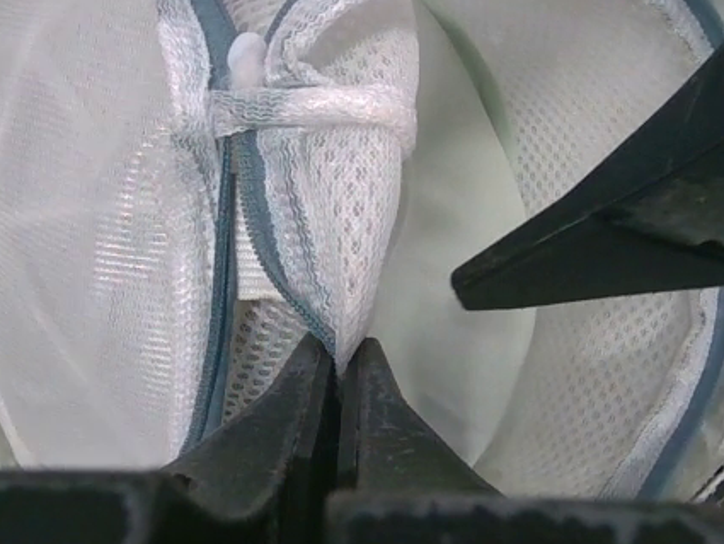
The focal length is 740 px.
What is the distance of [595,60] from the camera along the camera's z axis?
0.185m

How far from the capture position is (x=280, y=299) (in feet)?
0.438

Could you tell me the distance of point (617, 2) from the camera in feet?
0.554

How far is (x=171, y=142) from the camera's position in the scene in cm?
13.4

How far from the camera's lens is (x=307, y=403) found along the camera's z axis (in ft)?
0.339

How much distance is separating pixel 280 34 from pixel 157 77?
26 mm

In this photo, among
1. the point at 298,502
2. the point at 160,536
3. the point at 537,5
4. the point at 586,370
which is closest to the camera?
the point at 160,536

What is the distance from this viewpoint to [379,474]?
80 mm

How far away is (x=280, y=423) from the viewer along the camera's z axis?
0.314 ft

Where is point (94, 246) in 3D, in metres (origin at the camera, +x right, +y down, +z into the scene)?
(-0.056, -0.005, 0.155)

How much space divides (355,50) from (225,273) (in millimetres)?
46

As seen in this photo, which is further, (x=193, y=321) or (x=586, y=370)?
(x=586, y=370)

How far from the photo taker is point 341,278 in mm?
126

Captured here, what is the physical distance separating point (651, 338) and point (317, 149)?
116mm

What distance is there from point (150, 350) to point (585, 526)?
0.125 m

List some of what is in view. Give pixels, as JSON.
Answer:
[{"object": "white mesh laundry bag", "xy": [84, 191]}]

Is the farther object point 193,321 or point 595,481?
point 595,481

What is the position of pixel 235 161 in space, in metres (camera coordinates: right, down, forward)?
(-0.022, -0.020, 0.132)
